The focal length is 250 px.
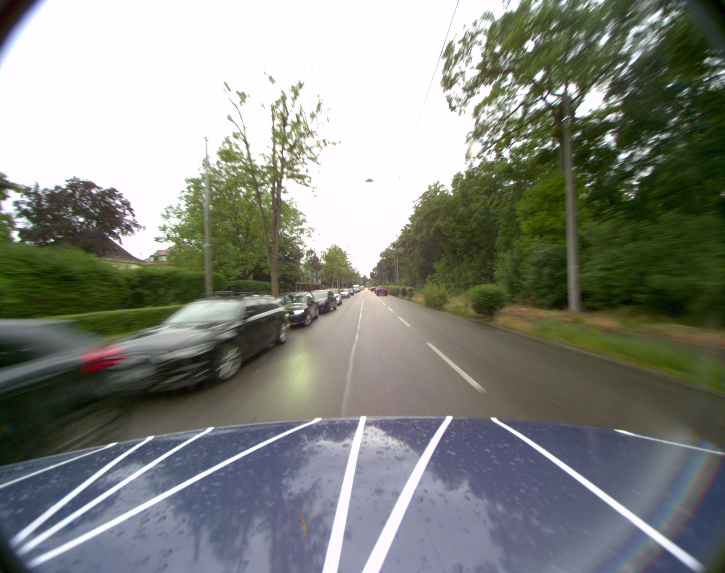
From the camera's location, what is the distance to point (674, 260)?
31.4 ft

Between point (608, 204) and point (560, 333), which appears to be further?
point (608, 204)

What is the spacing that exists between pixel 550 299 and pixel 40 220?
55.4 metres

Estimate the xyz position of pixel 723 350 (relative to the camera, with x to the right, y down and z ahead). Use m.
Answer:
(9.08, 1.53, 6.43)

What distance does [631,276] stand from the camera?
10.5 metres

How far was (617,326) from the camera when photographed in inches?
377

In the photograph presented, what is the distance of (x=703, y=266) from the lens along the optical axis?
28.2ft

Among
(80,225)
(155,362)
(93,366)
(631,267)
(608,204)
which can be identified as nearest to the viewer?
(93,366)

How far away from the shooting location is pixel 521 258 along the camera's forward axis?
18143 millimetres

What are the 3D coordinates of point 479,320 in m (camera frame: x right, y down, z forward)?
(5.22, 1.39, 11.52)

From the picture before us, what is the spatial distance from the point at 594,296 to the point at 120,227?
56550mm

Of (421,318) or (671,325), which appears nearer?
(671,325)

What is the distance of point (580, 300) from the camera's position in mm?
14301

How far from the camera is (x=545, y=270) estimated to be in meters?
14.9

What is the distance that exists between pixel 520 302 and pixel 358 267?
192ft

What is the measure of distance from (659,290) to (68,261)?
23.9 metres

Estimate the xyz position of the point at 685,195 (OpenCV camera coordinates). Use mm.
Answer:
(22159, -6419, 17520)

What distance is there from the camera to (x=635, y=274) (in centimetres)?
978

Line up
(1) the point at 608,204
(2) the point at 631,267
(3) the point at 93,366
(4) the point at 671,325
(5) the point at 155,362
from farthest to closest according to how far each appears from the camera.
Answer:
(1) the point at 608,204 > (2) the point at 631,267 > (4) the point at 671,325 > (5) the point at 155,362 > (3) the point at 93,366

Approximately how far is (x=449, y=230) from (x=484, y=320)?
2028 centimetres

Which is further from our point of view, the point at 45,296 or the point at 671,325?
the point at 45,296

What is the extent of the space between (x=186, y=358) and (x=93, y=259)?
14598mm

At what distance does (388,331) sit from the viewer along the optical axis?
9.38 metres
